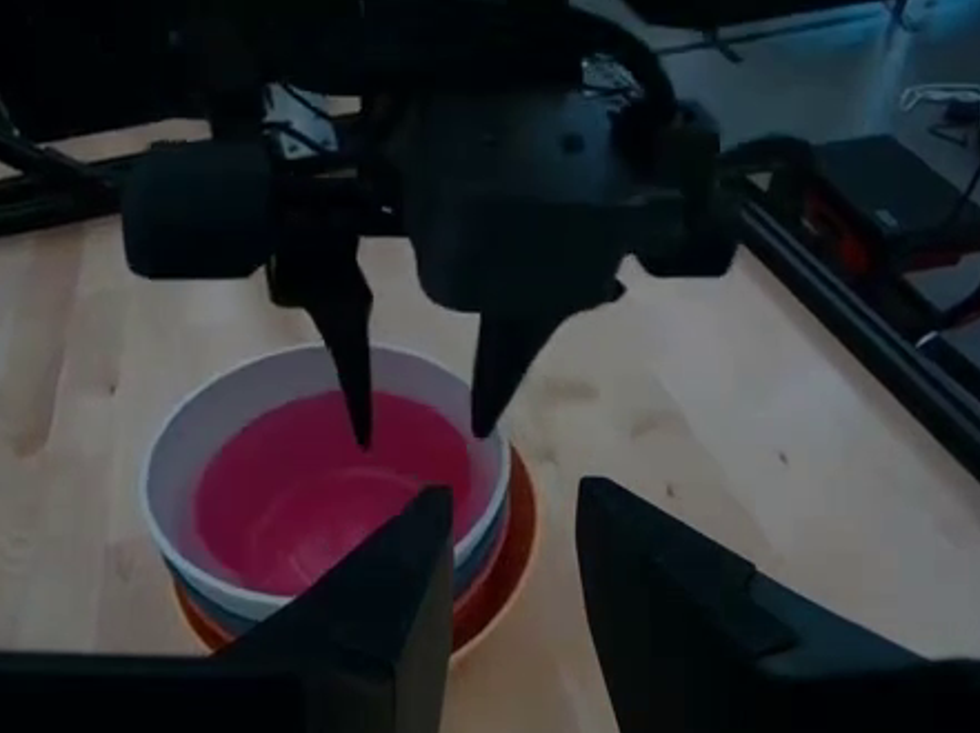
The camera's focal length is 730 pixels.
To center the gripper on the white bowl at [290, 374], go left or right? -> Left.
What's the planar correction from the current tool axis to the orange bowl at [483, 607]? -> 0.7cm to the right, 12.9cm down.
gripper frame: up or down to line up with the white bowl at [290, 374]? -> Down.
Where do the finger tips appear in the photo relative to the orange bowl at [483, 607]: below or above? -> Above.
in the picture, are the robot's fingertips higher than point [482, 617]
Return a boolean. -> True.
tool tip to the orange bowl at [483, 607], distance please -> 19.5cm.
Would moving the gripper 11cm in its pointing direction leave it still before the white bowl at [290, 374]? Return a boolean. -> True
